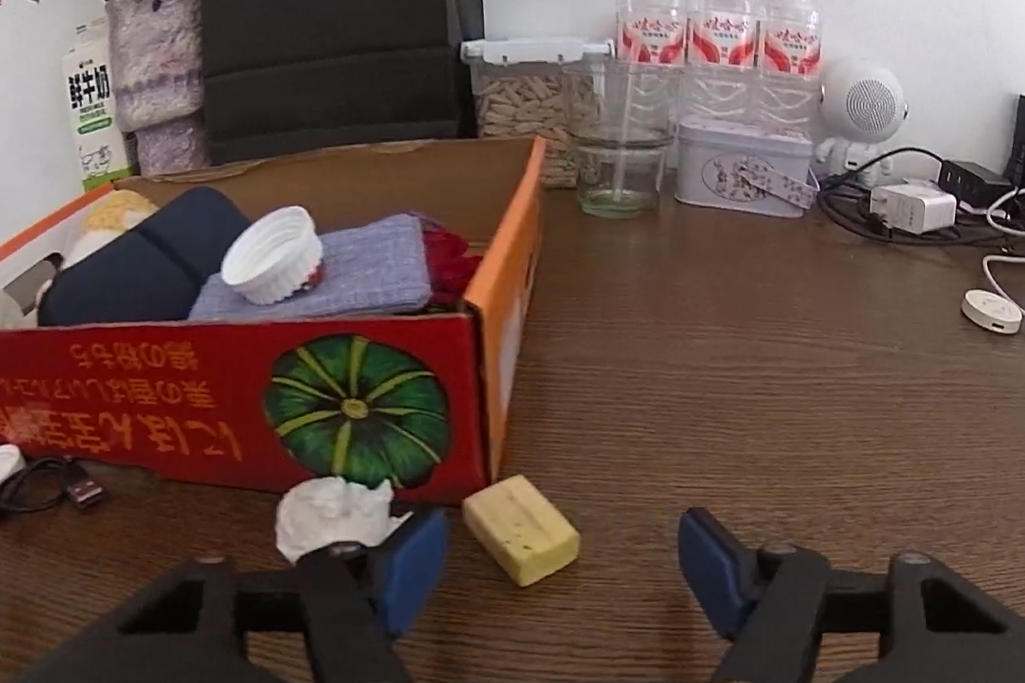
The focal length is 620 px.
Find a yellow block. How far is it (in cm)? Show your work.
Pixel: (522, 529)
Endpoints: (490, 555), (551, 502)
Apparent span = √((551 - 490)² + (555 - 502)²) = 81 px
Real span ≈ 2.4 cm
Depth = focal length · real span / apparent span = 620 · 2.4 / 81 = 18.4 cm
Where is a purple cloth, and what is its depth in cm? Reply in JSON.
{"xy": [373, 273], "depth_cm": 22.7}
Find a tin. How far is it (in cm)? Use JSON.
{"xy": [745, 166], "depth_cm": 43.6}
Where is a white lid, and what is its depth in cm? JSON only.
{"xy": [274, 257], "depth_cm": 21.5}
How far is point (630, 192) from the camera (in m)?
0.429
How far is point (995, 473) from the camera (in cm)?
20.0
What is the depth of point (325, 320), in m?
0.154
